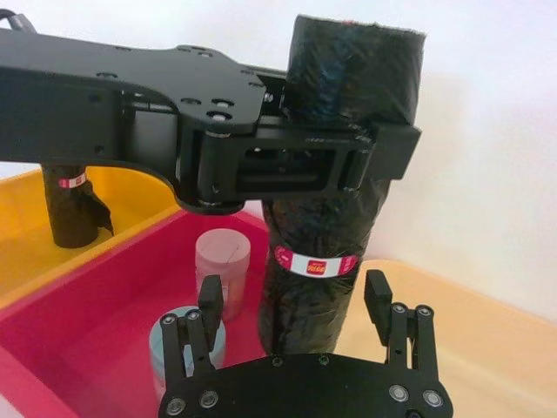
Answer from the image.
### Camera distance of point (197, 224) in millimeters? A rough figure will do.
In this image, the depth of point (197, 224) is roughly 393 millimetres.

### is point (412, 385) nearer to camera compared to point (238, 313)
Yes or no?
yes

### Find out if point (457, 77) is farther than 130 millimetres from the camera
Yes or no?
yes

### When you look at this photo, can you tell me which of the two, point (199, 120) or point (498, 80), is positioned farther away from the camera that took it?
Between point (199, 120) and point (498, 80), the more distant from the lens is point (498, 80).

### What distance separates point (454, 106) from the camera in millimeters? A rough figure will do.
In this image, the depth of point (454, 106) is roughly 259 millimetres.

